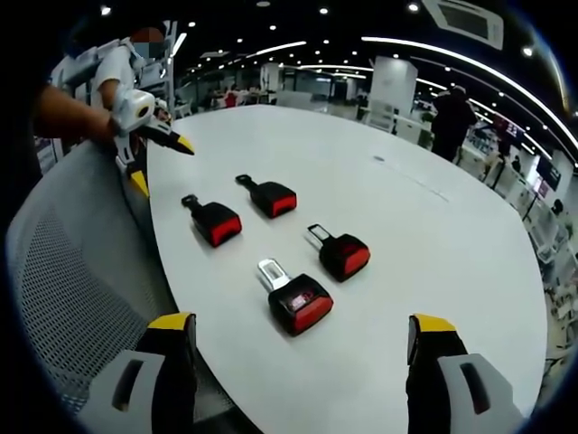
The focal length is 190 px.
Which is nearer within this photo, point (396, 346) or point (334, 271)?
point (396, 346)

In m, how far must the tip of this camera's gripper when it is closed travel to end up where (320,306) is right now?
0.050

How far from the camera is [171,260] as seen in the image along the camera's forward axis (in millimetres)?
216

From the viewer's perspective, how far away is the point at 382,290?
204 millimetres

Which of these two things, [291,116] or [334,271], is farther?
[291,116]

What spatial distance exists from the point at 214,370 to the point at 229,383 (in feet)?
0.063

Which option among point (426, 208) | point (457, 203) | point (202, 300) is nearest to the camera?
point (202, 300)

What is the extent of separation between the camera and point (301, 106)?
1.433 m

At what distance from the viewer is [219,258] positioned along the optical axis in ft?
0.751

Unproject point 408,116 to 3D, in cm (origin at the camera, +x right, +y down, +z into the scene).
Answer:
(284.2, -271.7, 359.9)

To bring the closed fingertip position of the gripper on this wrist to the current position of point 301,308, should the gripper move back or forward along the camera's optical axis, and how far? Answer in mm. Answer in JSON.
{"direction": "forward", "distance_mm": 36}

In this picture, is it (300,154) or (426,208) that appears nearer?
(426,208)

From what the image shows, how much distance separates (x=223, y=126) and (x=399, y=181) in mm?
825

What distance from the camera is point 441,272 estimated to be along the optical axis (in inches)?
8.80

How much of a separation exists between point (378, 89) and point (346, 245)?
18.011 feet

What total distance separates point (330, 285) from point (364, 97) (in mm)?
5669

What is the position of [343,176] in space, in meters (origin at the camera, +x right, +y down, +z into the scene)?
(0.112, -0.110, 0.418)

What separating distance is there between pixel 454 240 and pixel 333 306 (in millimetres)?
295

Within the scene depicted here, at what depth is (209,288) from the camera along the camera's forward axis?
7.62 inches

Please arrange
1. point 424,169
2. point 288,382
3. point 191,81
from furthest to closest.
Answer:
point 191,81
point 424,169
point 288,382

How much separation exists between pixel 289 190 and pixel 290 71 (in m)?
6.367

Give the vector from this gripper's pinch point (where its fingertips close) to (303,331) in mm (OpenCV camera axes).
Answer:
(5, 41, 40)

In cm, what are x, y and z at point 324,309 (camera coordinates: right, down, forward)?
(2.9, 8.2, 17.2)

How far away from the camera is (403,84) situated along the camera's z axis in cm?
331.7

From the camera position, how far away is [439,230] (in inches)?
11.79

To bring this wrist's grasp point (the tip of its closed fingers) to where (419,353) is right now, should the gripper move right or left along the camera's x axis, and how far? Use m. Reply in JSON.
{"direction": "right", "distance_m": 0.055}

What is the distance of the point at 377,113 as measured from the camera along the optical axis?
8.634 ft
